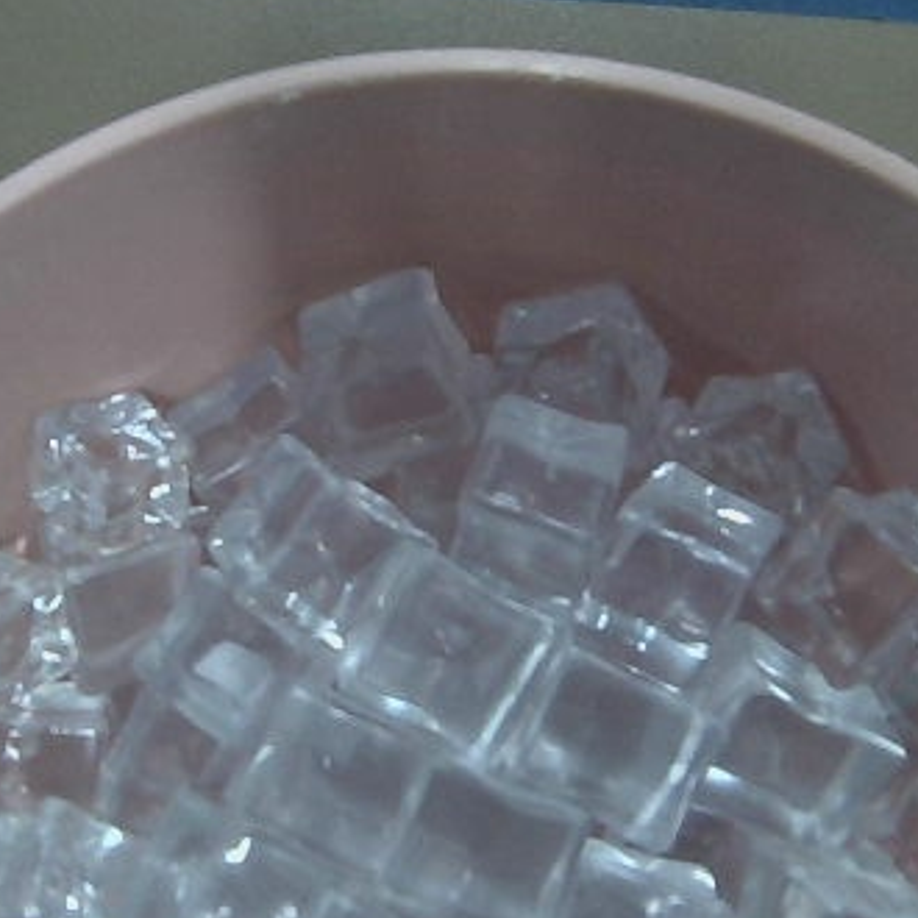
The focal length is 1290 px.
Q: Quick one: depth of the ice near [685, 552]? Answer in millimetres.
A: Around 187mm
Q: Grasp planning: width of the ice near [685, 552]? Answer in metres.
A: Around 0.021m
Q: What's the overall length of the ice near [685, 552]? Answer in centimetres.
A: Around 3.0cm
